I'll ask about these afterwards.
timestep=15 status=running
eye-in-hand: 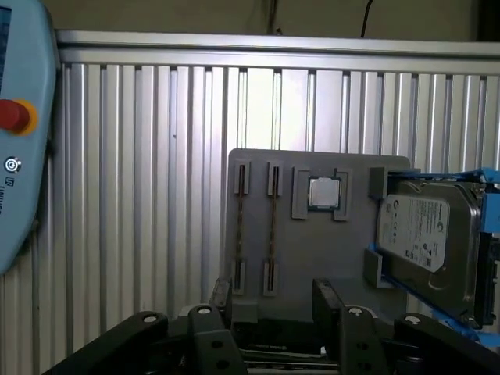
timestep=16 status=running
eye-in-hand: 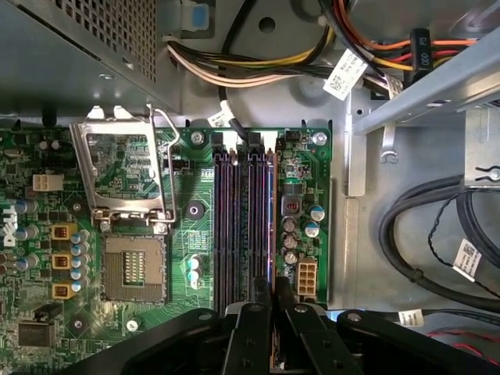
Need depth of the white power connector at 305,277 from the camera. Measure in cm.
17.2
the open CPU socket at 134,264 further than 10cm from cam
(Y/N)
Y
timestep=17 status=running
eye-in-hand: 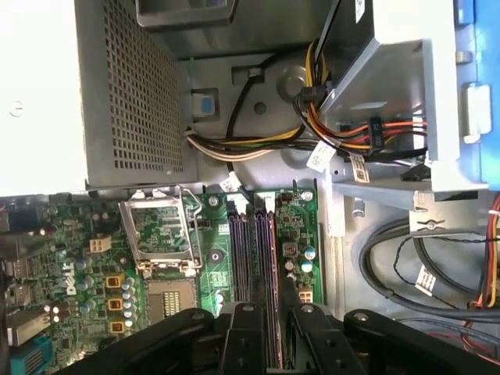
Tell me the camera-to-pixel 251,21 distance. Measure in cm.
19.3
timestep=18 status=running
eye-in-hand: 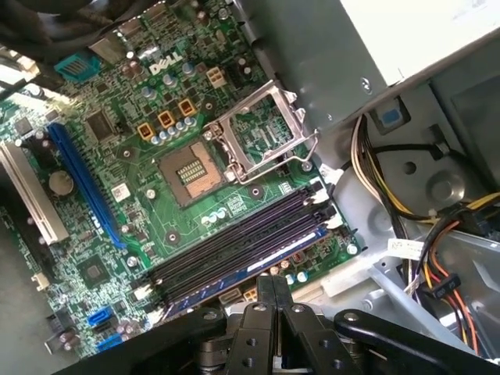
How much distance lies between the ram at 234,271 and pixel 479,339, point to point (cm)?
18.4
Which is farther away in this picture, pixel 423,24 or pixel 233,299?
pixel 233,299
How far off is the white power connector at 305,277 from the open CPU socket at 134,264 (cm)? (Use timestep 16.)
10.4
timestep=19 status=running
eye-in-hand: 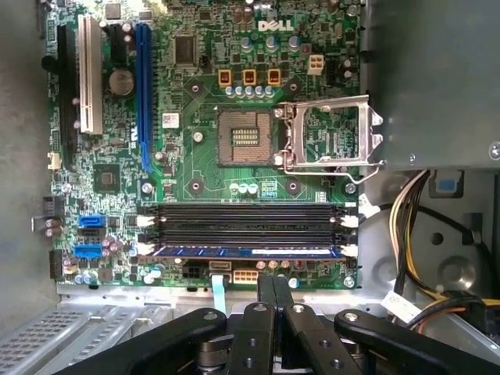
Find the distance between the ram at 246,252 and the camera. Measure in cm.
21.9
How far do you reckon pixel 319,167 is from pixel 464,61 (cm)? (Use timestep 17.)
13.0
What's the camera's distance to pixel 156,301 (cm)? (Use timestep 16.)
18.9
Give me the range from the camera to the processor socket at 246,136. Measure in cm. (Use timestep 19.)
23.6
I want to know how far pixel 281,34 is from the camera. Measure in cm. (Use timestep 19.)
23.2
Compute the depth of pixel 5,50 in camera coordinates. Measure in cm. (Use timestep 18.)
20.7
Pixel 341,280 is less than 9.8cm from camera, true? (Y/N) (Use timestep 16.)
N
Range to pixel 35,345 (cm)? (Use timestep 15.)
36.1
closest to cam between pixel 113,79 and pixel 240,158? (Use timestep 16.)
pixel 113,79
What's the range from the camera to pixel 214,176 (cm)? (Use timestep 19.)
24.0
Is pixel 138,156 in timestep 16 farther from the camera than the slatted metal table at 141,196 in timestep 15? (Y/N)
N
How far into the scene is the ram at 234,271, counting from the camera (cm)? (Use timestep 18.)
23.3
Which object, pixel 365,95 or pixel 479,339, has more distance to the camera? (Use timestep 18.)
pixel 479,339
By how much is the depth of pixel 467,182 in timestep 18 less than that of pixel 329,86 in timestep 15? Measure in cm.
11.1
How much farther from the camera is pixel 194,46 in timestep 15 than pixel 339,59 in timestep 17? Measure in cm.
20.7
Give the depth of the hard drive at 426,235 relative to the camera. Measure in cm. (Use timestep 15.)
25.6
